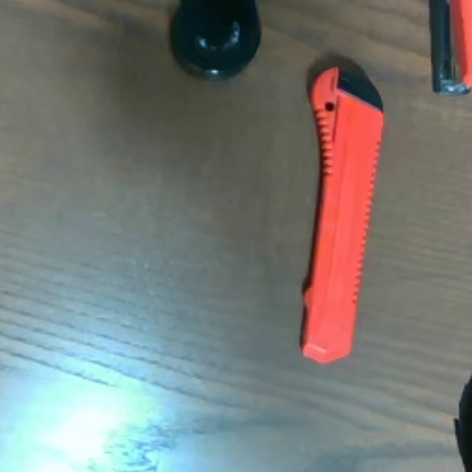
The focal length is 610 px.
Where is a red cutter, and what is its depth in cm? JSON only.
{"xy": [348, 104], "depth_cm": 30.6}
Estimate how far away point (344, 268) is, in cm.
30.2
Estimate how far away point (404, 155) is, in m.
0.321
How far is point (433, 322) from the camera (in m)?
0.315
